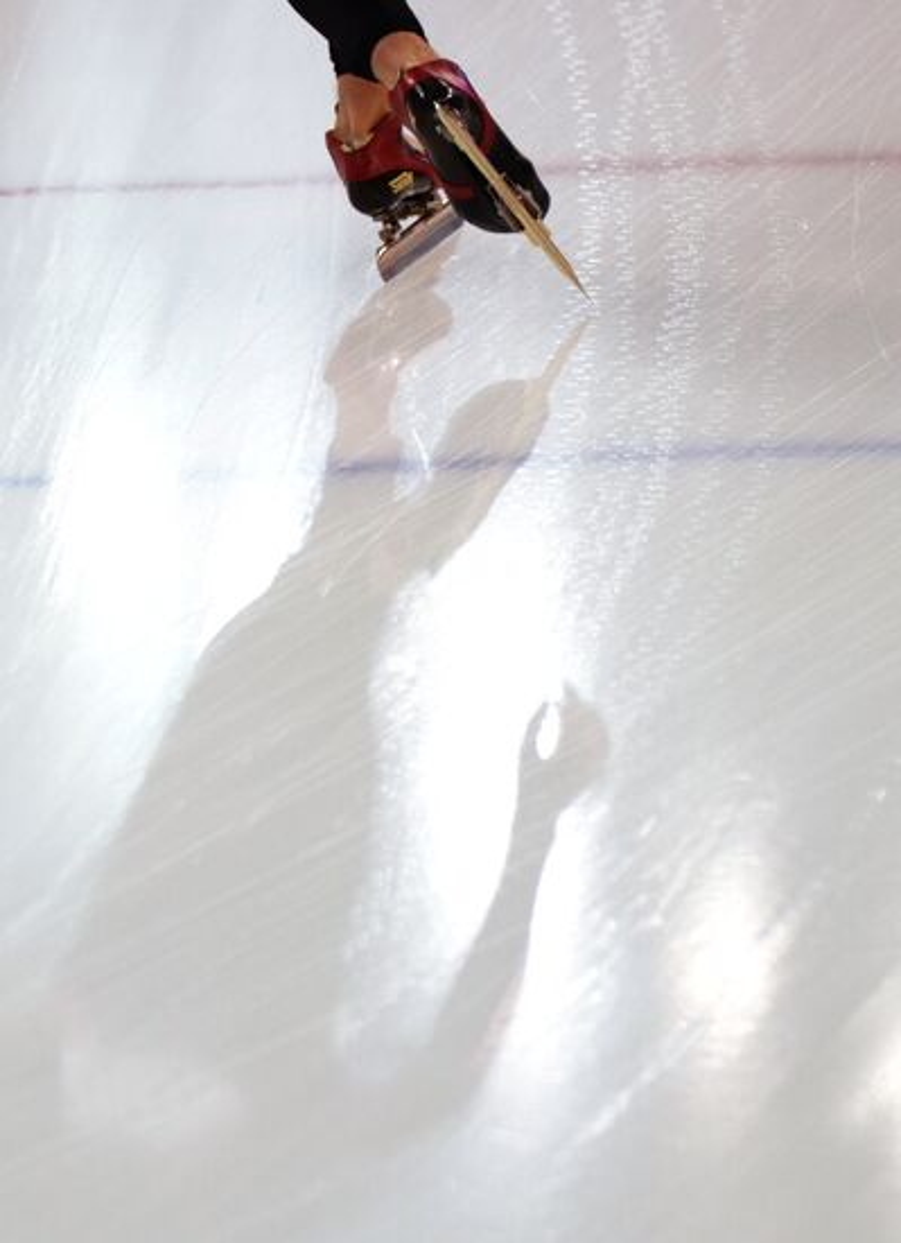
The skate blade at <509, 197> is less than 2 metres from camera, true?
no
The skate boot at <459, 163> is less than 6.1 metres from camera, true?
yes
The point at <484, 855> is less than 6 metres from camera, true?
yes
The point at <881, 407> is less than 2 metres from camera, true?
no
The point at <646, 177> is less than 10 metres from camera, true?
yes
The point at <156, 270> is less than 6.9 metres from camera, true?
yes
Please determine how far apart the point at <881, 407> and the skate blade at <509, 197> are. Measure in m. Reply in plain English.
My estimate is 0.50 metres.
